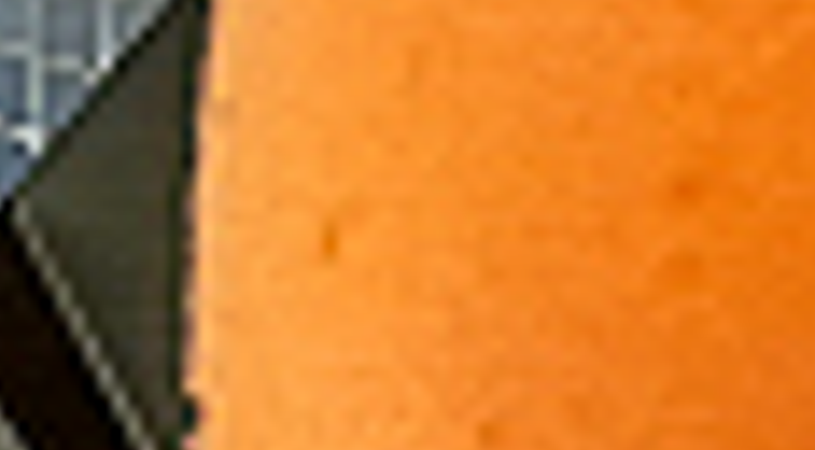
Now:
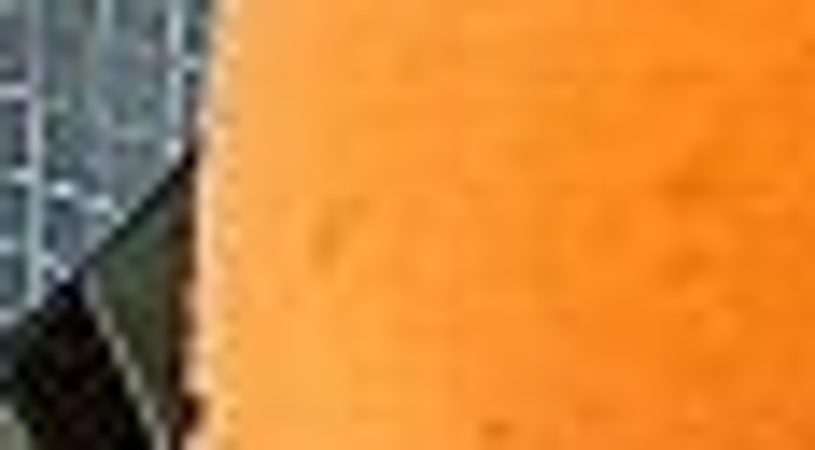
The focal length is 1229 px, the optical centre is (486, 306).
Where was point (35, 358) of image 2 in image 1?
out of view
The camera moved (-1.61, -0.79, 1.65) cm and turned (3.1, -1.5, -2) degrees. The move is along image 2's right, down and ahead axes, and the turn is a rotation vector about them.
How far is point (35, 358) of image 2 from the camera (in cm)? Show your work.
In image 1: out of view, so can't triangulate
Estimated depth ≈ 42.1 cm
